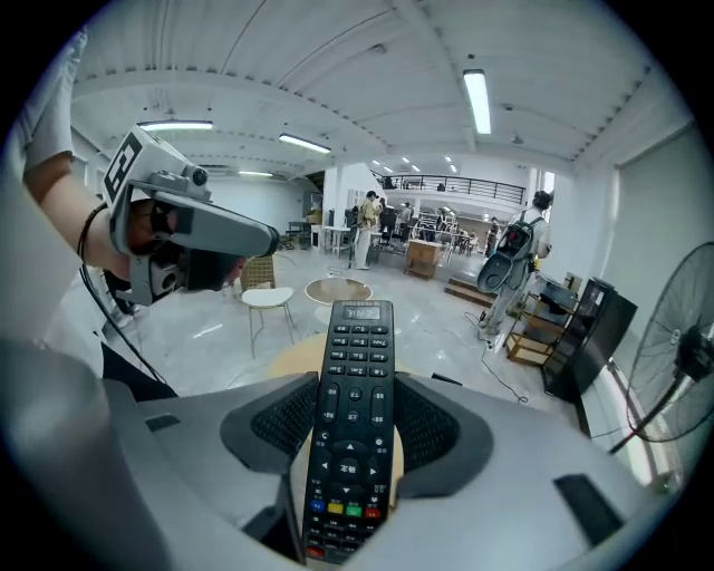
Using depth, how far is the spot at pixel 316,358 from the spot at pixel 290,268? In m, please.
3.070 metres
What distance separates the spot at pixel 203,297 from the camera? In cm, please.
192.0 centimetres
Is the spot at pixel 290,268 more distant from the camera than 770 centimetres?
no
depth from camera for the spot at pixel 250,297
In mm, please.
1192 millimetres
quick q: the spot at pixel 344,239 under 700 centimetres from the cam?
yes
